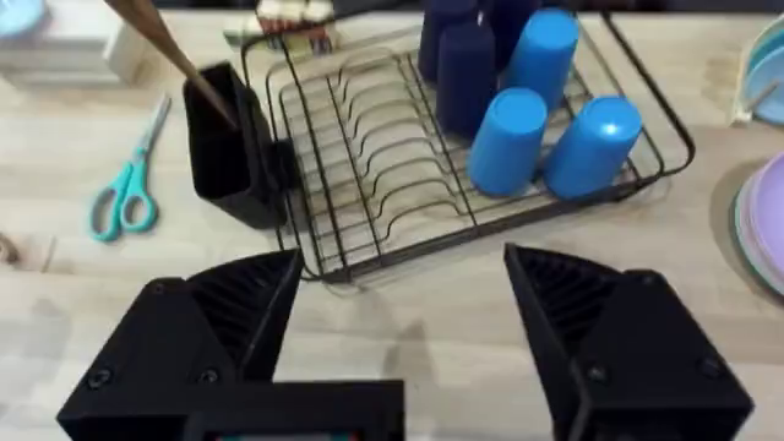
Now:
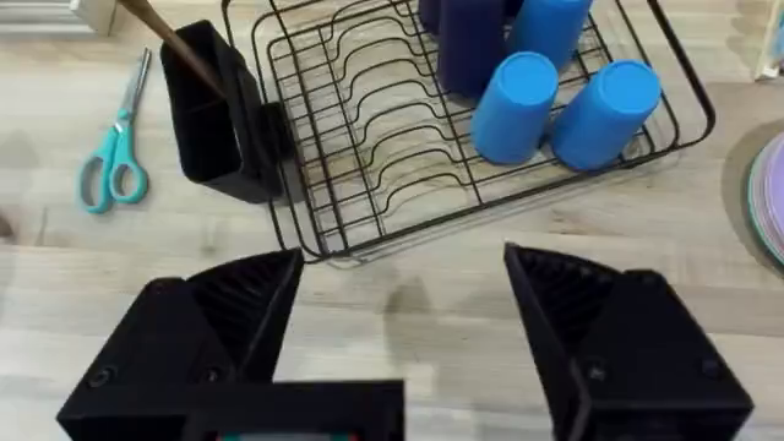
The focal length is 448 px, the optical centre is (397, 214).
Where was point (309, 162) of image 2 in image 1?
[313, 193]
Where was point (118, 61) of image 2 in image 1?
[139, 106]
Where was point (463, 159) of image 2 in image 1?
[461, 191]
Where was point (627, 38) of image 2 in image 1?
[611, 86]
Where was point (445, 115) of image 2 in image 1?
[443, 152]
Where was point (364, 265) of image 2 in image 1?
[364, 293]
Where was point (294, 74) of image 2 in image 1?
[302, 115]
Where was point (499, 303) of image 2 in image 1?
[497, 330]
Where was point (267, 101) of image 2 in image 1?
[277, 138]
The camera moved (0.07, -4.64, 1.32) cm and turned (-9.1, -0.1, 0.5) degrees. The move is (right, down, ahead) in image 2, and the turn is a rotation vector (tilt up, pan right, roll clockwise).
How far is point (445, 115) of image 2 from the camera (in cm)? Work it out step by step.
In image 1: (443, 152)
Lens distortion: small
With the camera's turn undone = (443, 152) rotated by (9.1, 0.1, -0.5) degrees = (445, 77)
Parallax in y = 77 − 115 = -38 px
Pixels from centre = 77 − 214 = -137 px
Depth = (focal length × move down − pixels from centre × move ahead) ÷ parallax = (448 × (-4.64) − (-137) × 1.32) ÷ (-38) = (-2078.72 − (-180.84)) ÷ (-38) = -1897.88 ÷ (-38) = 49.9 cm
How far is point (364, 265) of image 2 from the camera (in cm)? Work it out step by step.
In image 1: (364, 293)
Lens distortion: small
With the camera's turn undone = (364, 293) rotated by (9.1, 0.1, -0.5) degrees = (366, 221)
Parallax in y = 221 − 265 = -44 px
Pixels from centre = 221 − 214 = 7 px
Depth = (focal length × move down − pixels from centre × move ahead) ÷ parallax = (448 × (-4.64) − 7 × 1.32) ÷ (-44) = (-2078.72 − 9.24) ÷ (-44) = -2087.96 ÷ (-44) = 47.5 cm
